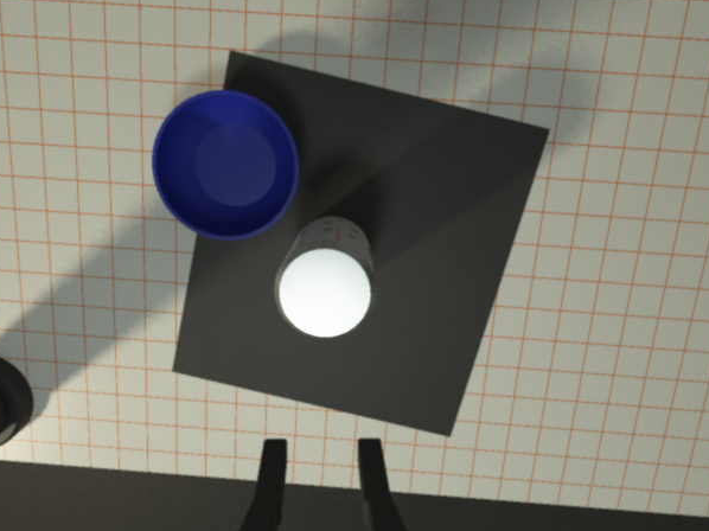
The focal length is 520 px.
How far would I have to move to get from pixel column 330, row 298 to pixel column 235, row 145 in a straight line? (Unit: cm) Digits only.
16.9
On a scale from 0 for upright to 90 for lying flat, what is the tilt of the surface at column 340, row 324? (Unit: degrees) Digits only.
90
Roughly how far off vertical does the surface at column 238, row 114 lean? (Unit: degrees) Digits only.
44
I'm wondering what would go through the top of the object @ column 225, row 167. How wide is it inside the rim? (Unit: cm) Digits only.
10.6
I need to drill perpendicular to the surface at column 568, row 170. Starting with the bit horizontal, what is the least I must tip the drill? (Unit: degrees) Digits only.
90
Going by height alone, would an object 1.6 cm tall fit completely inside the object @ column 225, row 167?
yes
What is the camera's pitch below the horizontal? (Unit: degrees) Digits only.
77
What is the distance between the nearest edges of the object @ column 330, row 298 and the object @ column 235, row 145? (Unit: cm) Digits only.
2.1
